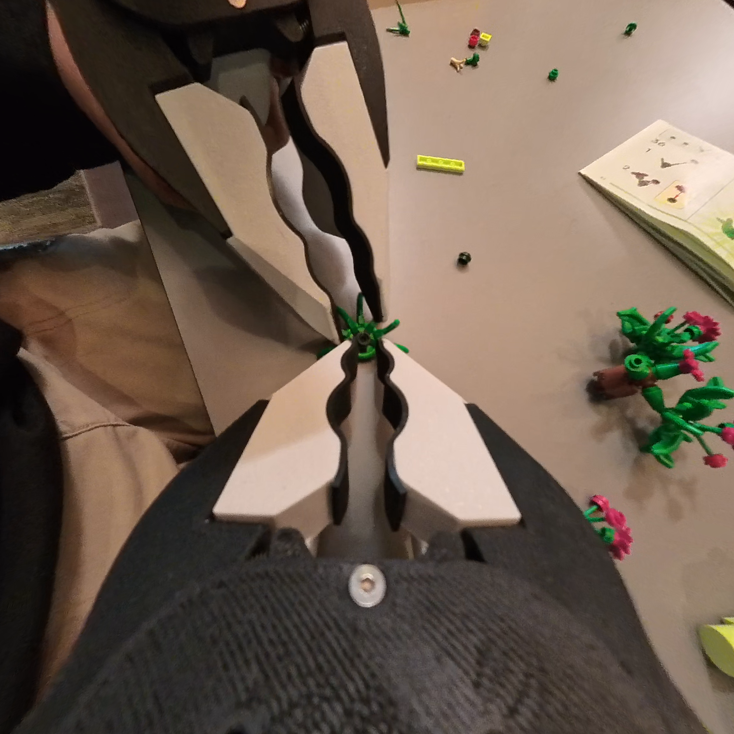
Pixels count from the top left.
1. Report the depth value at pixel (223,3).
89 millimeters
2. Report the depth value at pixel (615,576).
54 millimeters
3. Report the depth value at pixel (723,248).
189 millimeters
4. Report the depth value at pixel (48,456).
143 millimeters
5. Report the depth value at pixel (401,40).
250 millimeters
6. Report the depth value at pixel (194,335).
159 millimeters
